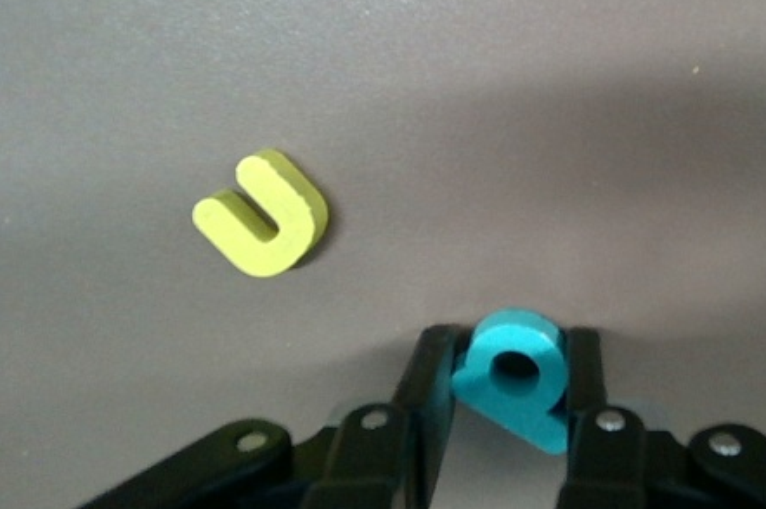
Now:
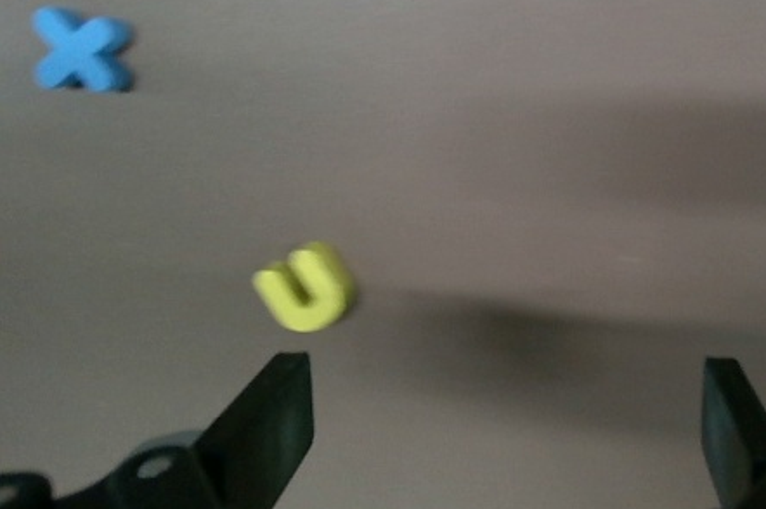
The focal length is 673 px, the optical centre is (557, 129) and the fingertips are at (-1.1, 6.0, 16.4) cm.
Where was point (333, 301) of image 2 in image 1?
[304, 219]
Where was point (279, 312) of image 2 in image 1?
[233, 253]
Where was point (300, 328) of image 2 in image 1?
[263, 271]
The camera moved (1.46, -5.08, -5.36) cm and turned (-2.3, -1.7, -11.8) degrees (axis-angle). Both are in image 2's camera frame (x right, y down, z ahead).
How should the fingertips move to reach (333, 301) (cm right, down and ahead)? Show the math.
In image 1: (304, 219)
Lens distortion: small
Corrected for the turn = (304, 219) rotated by (2.3, 1.7, 11.8) degrees = (317, 140)
Parallax in y = 140 - 301 = -161 px
Pixels from centre = 140 - 129 = 11 px
Depth = (focal length · move down - pixels from centre · move ahead) / parallax = (673 · (-5.08) - 11 · (-5.36)) / (-161) = (-3418.84 - (-58.96)) / (-161) = -3359.88 / (-161) = 20.9 cm
Right of the camera = (x - centre x) · depth / focal length = (333 - 557) · 20.9 / 673 = -7.0 cm
Down from the camera = (y - centre y) · depth / focal length = (301 - 129) · 20.9 / 673 = 5.3 cm
From the fingertips = (right, down, depth) - fingertips = (-7.0, 5.3, 20.9) - (-1.1, 6.0, 16.4) = (-5.9, -0.7, 4.5) cm
Between the fingers? no
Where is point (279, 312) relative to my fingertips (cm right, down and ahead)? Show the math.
In image 1: (233, 253)
Lens distortion: small
Corrected for the turn = (233, 253) rotated by (2.3, 1.7, 11.8) degrees = (243, 159)
Parallax in y = 159 - 312 = -153 px
Pixels from centre = 159 - 129 = 30 px
Depth = (focal length · move down - pixels from centre · move ahead) / parallax = (673 · (-5.08) - 30 · (-5.36)) / (-153) = (-3418.84 - (-160.8)) / (-153) = -3258.04 / (-153) = 21.3 cm
Right of the camera = (x - centre x) · depth / focal length = (279 - 557) · 21.3 / 673 = -8.8 cm
Down from the camera = (y - centre y) · depth / focal length = (312 - 129) · 21.3 / 673 = 5.8 cm
From the fingertips = (right, down, depth) - fingertips = (-8.8, 5.8, 21.3) - (-1.1, 6.0, 16.4) = (-7.7, -0.2, 4.9) cm
Between the fingers? no
